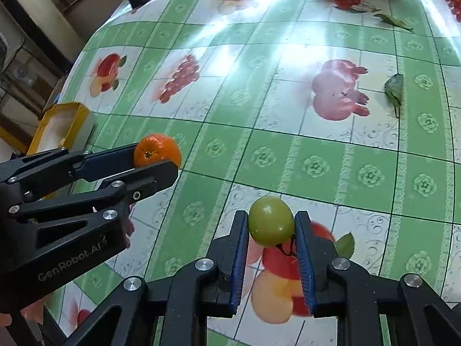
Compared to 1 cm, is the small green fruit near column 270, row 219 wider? Yes.
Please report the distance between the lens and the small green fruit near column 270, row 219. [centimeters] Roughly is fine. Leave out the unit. 11
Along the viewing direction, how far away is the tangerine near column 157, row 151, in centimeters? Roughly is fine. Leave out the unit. 15
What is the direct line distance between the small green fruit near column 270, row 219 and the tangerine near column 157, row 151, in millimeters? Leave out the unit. 91
